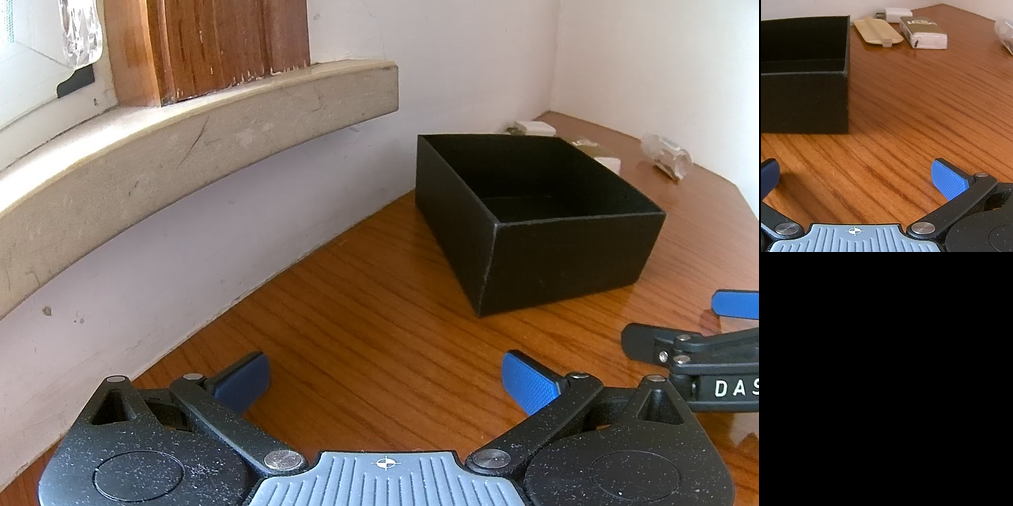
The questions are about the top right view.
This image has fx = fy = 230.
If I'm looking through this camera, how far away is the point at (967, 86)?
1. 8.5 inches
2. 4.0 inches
1. 8.5 inches

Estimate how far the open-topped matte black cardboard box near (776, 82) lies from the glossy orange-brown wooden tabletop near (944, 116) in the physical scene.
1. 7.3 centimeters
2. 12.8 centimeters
2. 12.8 centimeters

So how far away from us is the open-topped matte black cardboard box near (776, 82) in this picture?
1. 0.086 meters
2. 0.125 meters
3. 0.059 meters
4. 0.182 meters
2. 0.125 meters

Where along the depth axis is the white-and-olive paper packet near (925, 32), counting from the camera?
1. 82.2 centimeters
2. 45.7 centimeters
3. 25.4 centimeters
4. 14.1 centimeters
3. 25.4 centimeters

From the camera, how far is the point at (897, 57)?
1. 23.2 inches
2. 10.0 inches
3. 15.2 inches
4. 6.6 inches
2. 10.0 inches

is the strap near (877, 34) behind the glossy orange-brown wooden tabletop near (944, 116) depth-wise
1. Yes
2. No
1. Yes

